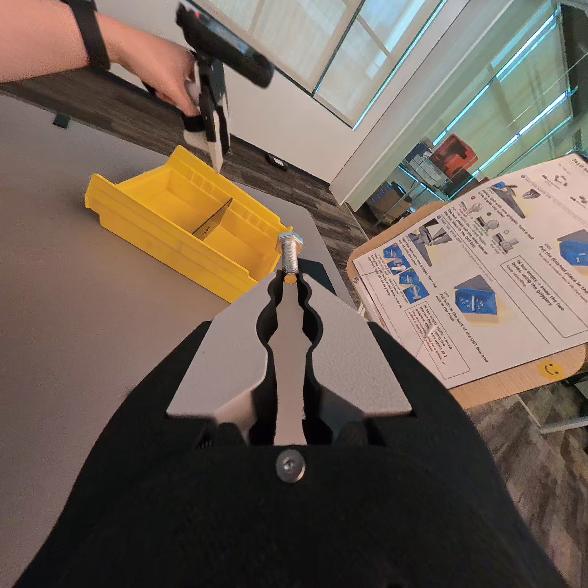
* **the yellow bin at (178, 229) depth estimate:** 37 cm
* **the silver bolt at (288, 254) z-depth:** 15 cm
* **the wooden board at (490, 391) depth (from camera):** 36 cm
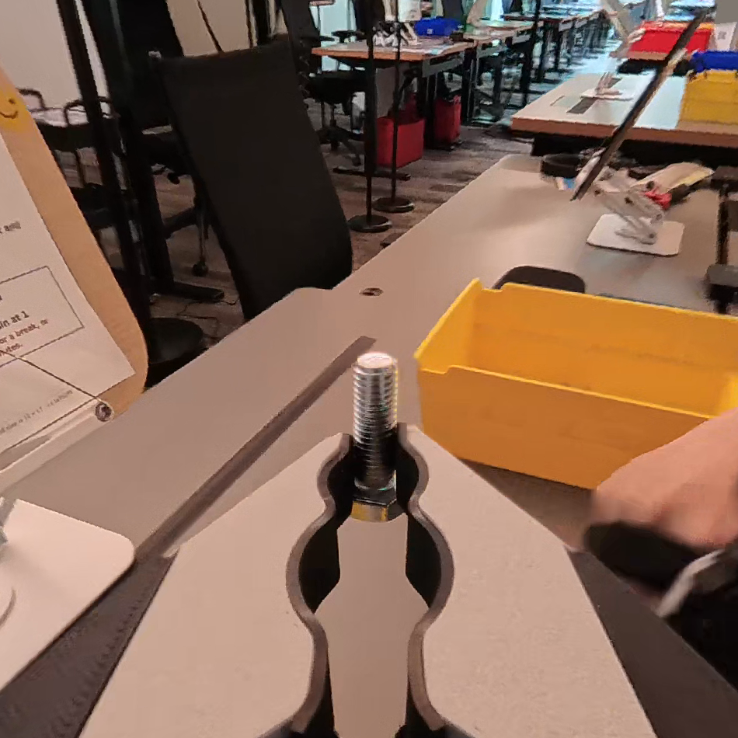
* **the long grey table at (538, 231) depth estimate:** 135 cm
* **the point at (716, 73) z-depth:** 188 cm
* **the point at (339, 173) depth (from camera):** 481 cm
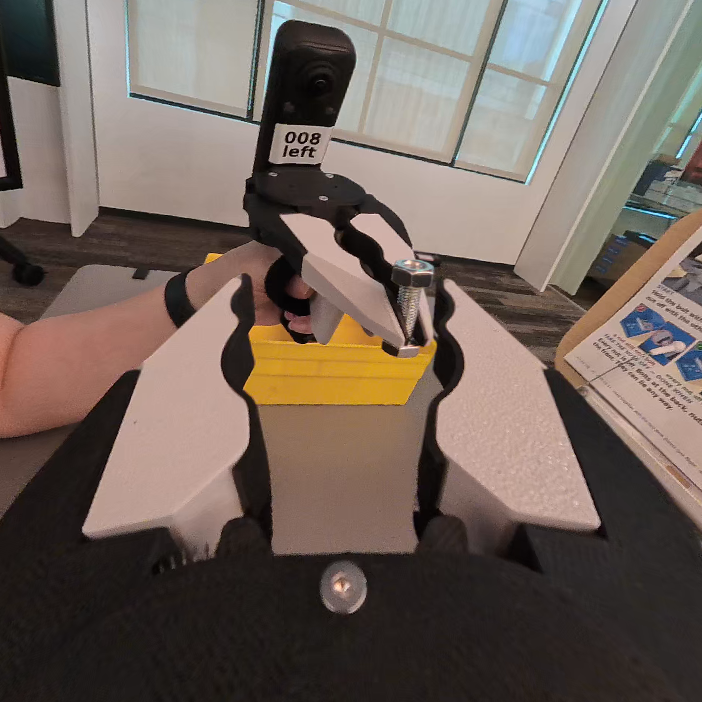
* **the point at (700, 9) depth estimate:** 236 cm
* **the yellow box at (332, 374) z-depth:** 48 cm
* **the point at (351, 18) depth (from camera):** 227 cm
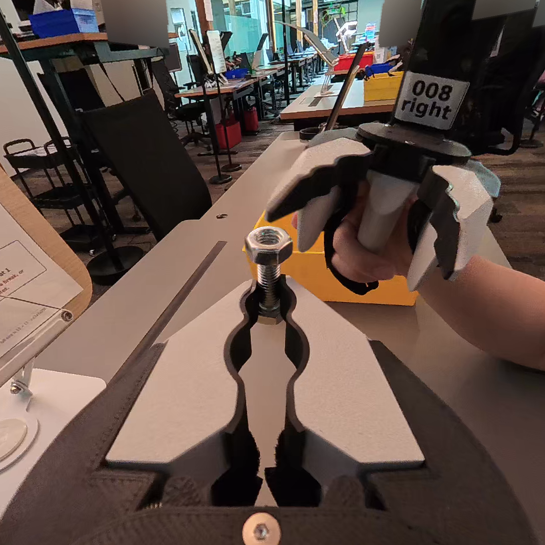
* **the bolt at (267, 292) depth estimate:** 13 cm
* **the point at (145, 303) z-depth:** 60 cm
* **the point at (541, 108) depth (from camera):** 353 cm
